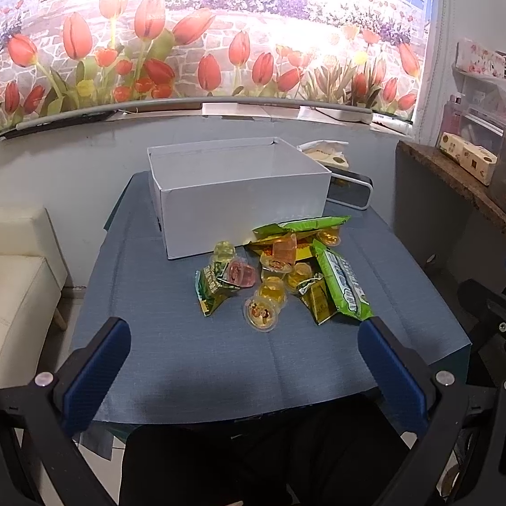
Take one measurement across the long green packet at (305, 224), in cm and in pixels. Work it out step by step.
Real size ≈ 15.9 cm
Edges: (254, 232), (349, 219)
Apparent size = sqrt((349 - 254)^2 + (232 - 219)^2) = 96 px
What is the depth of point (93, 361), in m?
0.075
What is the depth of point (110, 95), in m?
0.582
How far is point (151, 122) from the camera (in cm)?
68.6
